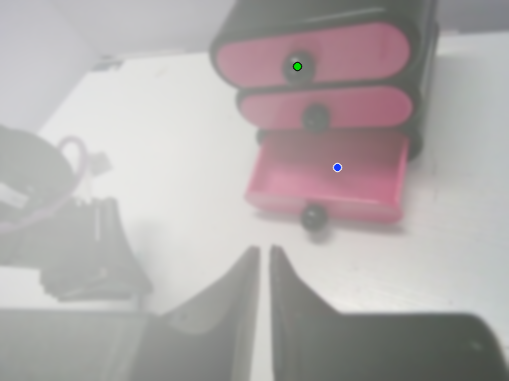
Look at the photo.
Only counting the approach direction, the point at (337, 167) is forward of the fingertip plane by 22 cm.
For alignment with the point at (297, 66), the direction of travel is right.
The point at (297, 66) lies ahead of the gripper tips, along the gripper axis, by 20 cm.
